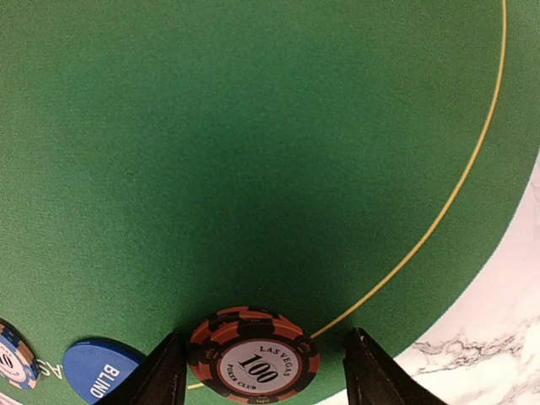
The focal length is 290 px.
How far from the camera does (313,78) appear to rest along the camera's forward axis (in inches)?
2.95

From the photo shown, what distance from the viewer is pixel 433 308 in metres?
0.095

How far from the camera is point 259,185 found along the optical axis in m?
0.081

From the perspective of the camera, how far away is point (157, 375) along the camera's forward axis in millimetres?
66

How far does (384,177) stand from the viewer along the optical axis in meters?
0.082

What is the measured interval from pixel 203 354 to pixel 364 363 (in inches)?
1.96

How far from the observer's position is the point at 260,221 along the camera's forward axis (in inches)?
3.27

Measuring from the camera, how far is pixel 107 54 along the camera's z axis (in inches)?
2.74

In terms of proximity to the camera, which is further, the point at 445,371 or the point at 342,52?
the point at 445,371

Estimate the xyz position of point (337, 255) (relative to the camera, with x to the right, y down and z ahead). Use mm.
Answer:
(23, 17, 87)

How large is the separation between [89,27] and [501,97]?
0.143 metres

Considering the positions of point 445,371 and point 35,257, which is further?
point 445,371

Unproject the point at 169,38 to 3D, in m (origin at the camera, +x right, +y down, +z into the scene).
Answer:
(-0.026, -0.046, 0.070)

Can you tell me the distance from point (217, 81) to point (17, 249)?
0.313ft

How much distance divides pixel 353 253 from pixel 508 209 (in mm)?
72

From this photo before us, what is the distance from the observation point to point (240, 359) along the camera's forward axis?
0.083 metres

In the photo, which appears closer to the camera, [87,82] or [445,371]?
[87,82]

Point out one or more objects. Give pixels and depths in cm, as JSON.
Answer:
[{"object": "round green felt mat", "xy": [254, 152], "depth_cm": 7.9}, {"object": "blue round marker button", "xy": [100, 375], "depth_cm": 9.0}, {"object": "red-and-black striped round poker chip", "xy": [254, 354], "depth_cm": 8.2}]
